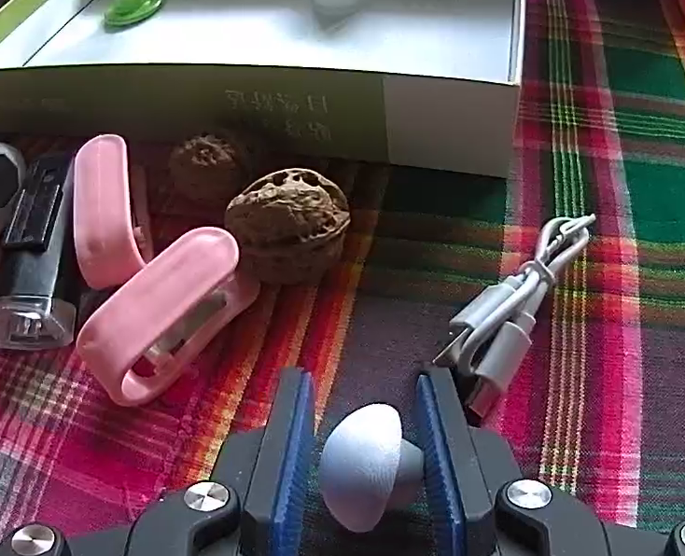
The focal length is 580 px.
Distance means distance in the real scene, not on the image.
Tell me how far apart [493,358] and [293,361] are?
0.049 meters

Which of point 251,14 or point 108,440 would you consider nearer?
point 108,440

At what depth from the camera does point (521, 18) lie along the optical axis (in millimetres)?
161

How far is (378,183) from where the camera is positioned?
0.569ft

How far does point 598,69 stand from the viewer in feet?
0.661

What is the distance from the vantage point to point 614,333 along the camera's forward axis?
0.135 meters

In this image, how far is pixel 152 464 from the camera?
0.128 m

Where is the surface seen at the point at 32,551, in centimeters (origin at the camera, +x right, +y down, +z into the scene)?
(-4.3, 3.8, 6.5)

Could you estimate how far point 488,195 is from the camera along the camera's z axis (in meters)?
0.167

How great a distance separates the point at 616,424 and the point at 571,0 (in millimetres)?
206

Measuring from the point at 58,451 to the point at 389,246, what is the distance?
4.16 inches

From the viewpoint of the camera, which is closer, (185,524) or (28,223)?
(185,524)

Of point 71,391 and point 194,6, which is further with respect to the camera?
point 194,6

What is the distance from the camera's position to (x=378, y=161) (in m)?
0.177

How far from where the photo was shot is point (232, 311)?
0.474ft

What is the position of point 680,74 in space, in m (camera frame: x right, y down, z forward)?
(0.140, -0.083, 0.198)

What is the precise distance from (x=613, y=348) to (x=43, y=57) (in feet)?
0.931

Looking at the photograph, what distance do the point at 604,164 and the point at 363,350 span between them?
10.0 cm

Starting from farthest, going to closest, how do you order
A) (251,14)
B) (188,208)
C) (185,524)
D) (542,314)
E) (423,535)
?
(251,14) > (188,208) > (542,314) > (423,535) > (185,524)

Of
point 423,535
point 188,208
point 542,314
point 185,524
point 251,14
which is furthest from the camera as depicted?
point 251,14

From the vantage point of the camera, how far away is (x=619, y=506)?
0.110m

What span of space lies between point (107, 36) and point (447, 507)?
10.55 inches

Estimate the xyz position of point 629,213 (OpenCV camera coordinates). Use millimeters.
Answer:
(86, -19, 157)
